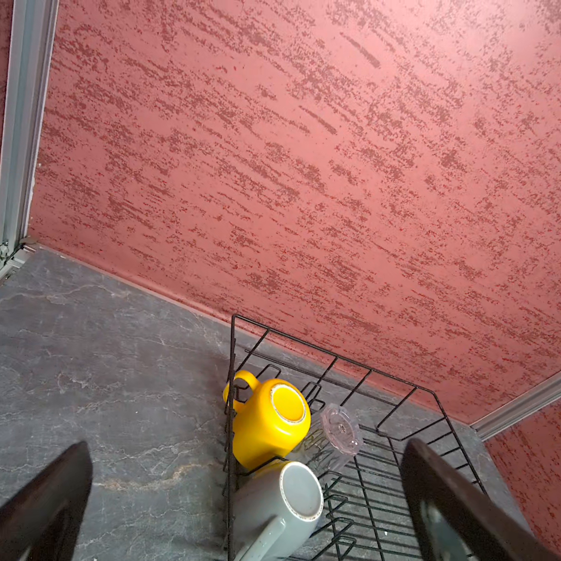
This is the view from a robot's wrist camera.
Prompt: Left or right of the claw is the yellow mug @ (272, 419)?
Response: Right

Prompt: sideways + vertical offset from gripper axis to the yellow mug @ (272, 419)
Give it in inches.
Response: Right: 1.3 inches, then down: 8.8 inches

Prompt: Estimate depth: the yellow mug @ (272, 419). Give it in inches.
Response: Approx. 14.9 inches

